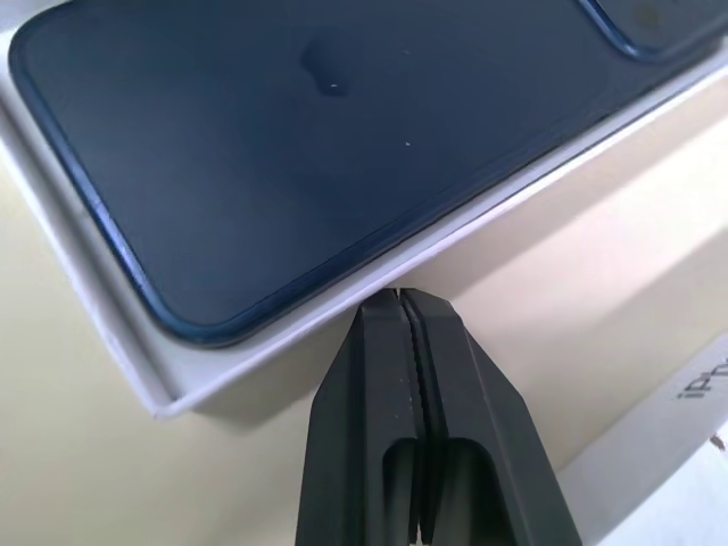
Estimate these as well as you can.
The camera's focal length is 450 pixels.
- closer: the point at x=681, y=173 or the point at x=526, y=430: the point at x=526, y=430
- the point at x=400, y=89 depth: 9.8 centimeters
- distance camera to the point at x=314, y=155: 9.2 centimeters
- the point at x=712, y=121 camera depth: 13.5 centimeters
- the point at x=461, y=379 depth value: 6.5 centimeters
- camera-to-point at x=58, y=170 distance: 9.5 centimeters
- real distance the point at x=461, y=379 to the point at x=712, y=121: 13.2 centimeters
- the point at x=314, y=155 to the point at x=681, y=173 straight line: 11.2 centimeters
